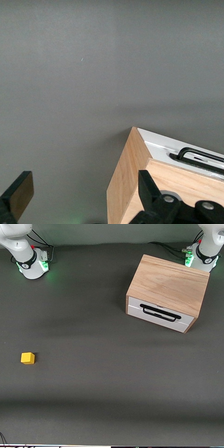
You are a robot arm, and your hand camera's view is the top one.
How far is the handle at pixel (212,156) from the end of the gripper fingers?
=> It's 37.9 cm.
